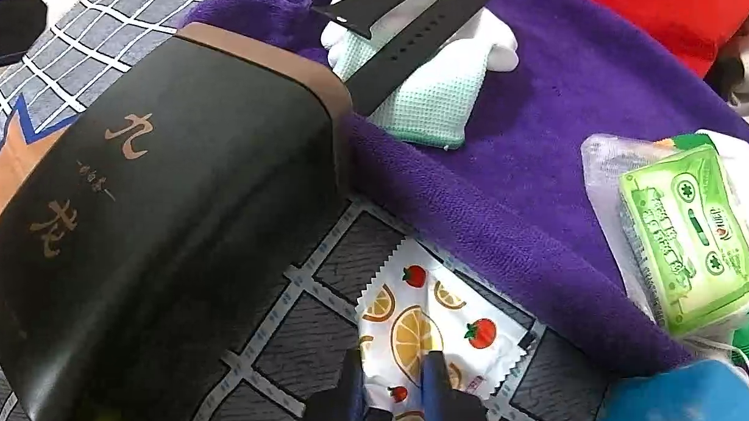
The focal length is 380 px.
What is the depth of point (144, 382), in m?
0.077
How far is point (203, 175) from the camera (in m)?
0.076
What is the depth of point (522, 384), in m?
0.124
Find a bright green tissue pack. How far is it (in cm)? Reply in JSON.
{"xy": [696, 255], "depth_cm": 11.2}
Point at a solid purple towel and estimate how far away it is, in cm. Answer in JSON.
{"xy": [526, 225], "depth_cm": 10.9}
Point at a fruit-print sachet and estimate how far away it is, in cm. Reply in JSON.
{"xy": [415, 307], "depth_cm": 13.0}
